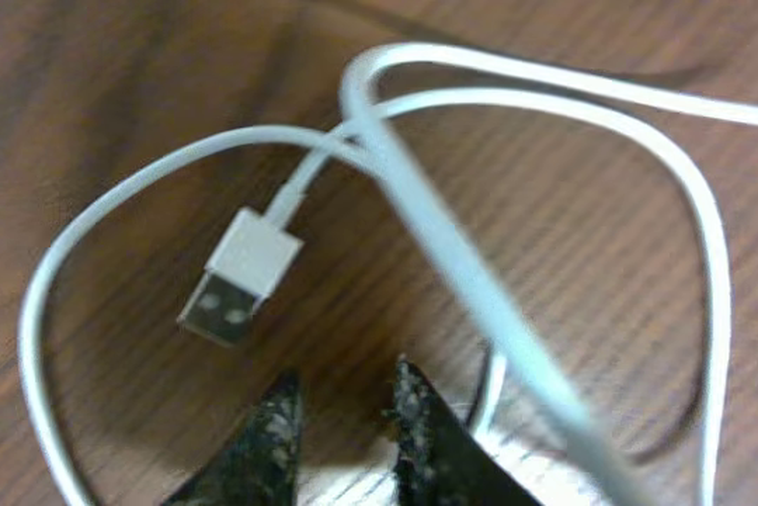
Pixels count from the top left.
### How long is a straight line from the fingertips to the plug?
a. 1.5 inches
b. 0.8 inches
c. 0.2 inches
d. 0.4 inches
a

